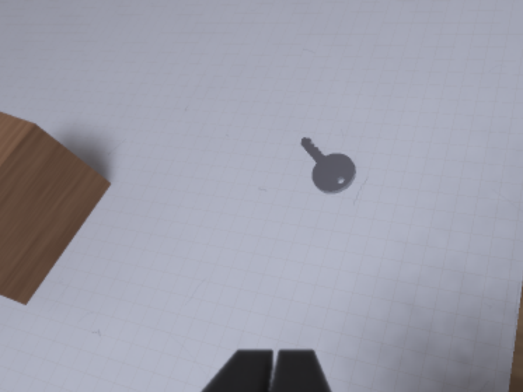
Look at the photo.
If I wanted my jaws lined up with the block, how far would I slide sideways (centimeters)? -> 16.0 left
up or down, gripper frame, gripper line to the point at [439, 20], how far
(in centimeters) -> 7.8 up
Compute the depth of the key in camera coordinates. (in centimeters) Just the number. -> 28.8
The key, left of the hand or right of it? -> right
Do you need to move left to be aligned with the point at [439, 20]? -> no
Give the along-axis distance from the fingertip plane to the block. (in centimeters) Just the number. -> 17.4
